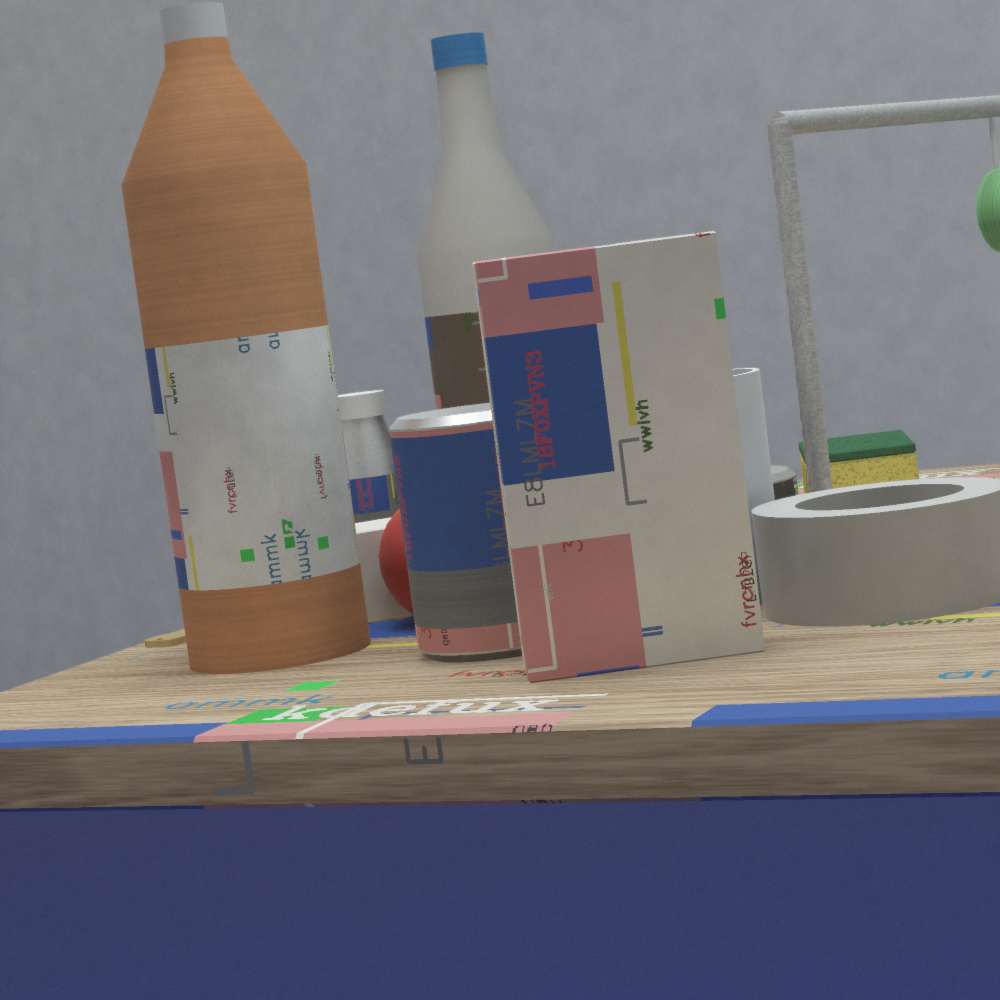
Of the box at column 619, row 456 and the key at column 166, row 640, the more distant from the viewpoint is the key.
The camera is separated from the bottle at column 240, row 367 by 1075 mm.
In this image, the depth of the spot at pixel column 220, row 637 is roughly 1094 mm.
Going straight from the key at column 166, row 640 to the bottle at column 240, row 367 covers 195 mm.
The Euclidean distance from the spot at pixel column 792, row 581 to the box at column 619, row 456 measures 115 mm.
